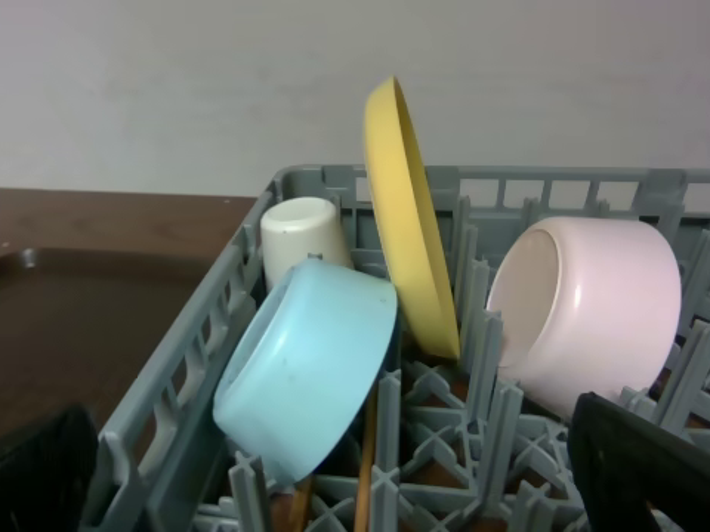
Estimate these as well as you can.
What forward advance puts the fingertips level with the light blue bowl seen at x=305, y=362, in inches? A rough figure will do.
approximately 4 in
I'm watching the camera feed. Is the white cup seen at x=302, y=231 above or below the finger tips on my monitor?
above
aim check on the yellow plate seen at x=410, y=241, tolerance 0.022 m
no
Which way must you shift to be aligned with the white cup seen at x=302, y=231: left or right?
left
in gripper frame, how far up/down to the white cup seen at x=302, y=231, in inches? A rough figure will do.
down 2 in
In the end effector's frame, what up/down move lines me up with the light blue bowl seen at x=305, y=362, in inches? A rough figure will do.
down 2 in
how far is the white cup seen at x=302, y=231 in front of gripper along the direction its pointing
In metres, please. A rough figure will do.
approximately 0.24 m
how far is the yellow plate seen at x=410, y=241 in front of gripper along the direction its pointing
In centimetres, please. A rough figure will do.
approximately 15 cm
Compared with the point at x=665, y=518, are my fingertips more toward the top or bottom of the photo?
top
